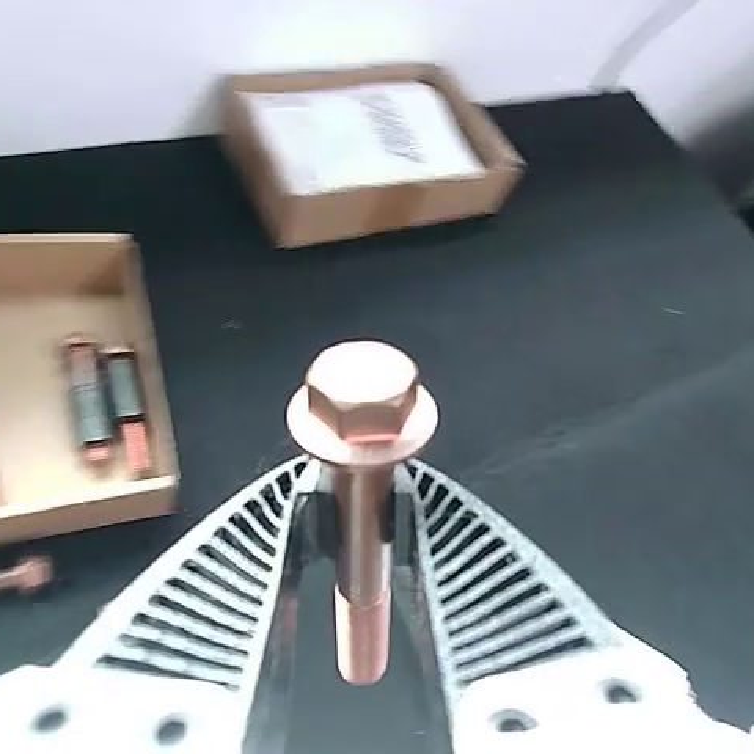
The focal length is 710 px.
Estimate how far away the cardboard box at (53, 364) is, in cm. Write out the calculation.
Physical size ≈ 15.5 cm
Edge pixels: (52, 235), (56, 535)
Size in the image = √((56 − 52)² + (535 − 235)²) = 300 px
Distance = focal length × physical size ÷ size in the image = 710 × 15.5 ÷ 300 = 36.7 cm
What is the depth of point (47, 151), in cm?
46.0
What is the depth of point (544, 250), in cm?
58.0
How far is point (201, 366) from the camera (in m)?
0.42
